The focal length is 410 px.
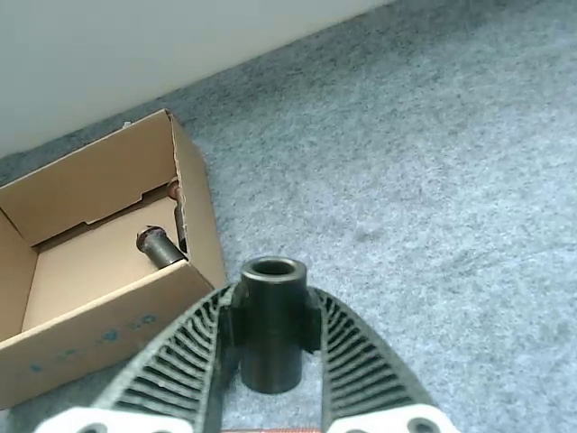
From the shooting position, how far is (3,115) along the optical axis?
43.5cm

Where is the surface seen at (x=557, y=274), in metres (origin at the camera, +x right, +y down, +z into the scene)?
(0.120, 0.027, 0.188)

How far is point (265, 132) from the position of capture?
33.5 centimetres

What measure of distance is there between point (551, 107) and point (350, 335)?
0.758 feet

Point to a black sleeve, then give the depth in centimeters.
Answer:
(271,329), 10.4 centimeters

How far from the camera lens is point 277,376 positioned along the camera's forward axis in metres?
0.109

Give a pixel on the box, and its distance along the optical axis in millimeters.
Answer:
[109, 326], 214 millimeters

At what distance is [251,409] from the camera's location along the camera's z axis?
0.196m

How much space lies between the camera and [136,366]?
81mm

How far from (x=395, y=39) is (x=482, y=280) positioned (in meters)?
0.243

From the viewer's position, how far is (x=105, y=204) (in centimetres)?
32.0

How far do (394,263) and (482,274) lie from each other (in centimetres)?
4.3

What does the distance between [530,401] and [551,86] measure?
0.199 meters

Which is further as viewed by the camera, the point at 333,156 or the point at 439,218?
the point at 333,156

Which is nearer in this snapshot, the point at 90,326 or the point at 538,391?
the point at 538,391

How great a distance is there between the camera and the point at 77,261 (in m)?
0.307

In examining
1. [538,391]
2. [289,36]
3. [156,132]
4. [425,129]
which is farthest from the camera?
[289,36]

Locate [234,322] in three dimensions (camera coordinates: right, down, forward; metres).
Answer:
(-0.017, 0.028, 0.107)

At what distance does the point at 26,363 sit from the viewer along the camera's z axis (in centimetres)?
21.5
